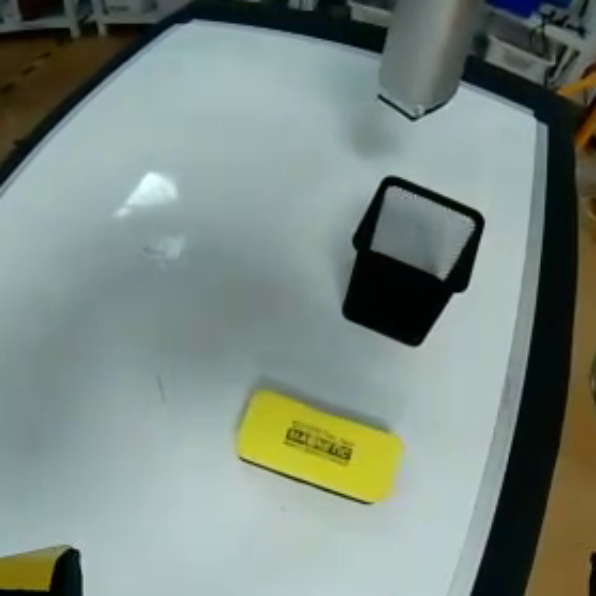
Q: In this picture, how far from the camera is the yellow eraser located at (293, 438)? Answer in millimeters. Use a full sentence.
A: In this image, the depth of the yellow eraser located at (293, 438) is roughly 299 mm.
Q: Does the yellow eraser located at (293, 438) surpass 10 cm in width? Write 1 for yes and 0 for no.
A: 0
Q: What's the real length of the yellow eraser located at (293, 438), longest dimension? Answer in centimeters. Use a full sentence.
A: Based on the photo, the length of the yellow eraser located at (293, 438) is estimated at 10.9 cm.
